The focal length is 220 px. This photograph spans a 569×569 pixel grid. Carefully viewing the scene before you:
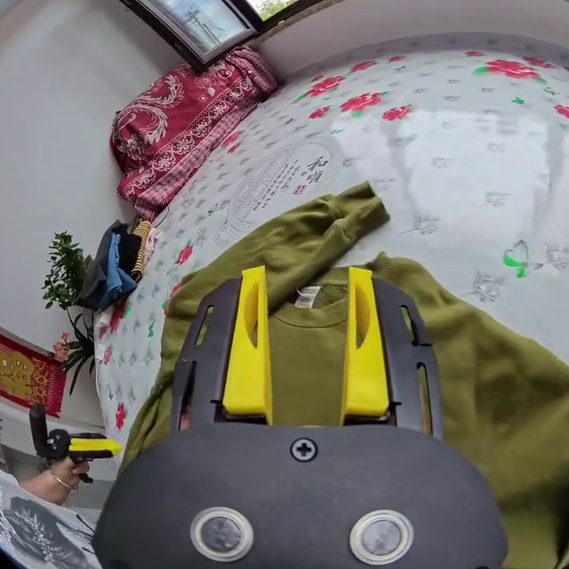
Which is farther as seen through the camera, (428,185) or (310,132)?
(310,132)

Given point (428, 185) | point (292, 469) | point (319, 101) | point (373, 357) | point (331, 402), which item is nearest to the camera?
point (292, 469)

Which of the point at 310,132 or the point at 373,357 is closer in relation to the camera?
the point at 373,357

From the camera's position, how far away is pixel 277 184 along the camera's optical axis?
45.5 cm

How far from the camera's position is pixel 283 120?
0.633m

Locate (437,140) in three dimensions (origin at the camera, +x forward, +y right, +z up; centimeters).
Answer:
(26.4, 24.7, 23.4)

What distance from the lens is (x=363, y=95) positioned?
44.7 centimetres

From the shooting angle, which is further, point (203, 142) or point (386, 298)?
point (203, 142)

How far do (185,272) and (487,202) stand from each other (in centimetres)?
57.6

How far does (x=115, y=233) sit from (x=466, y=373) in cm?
92.1

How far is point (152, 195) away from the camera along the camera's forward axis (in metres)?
0.868

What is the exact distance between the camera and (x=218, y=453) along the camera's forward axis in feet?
0.147

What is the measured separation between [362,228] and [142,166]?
1.094 meters

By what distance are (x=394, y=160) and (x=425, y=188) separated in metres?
0.088

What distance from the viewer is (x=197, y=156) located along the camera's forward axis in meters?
0.897

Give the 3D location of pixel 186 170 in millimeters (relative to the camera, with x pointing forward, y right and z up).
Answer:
(895, -454, 515)

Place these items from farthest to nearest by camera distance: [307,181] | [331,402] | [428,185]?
[307,181]
[428,185]
[331,402]

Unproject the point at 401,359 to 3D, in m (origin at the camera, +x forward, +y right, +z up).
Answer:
(0.068, 0.040, -0.026)

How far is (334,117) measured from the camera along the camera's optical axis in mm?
468

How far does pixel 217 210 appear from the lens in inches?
22.12

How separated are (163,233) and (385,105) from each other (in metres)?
0.807

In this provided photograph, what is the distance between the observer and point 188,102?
0.797 m

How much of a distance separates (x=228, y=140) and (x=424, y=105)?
2.700ft
